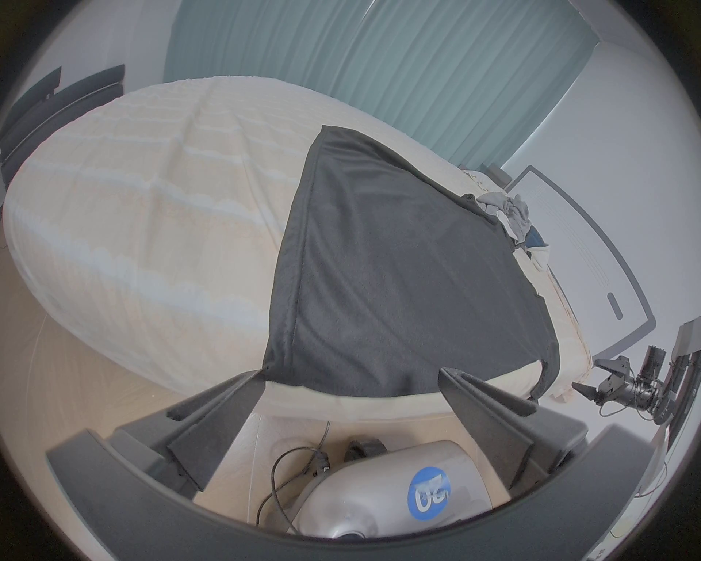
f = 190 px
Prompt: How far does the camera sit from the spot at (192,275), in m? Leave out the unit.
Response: 0.092

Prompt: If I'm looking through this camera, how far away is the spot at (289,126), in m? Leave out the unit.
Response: 0.268

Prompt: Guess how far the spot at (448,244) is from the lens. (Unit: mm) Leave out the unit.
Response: 238

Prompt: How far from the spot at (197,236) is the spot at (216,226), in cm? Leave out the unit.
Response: 1.5

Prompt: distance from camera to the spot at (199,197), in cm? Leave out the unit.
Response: 11.7

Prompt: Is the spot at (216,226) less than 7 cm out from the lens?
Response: no

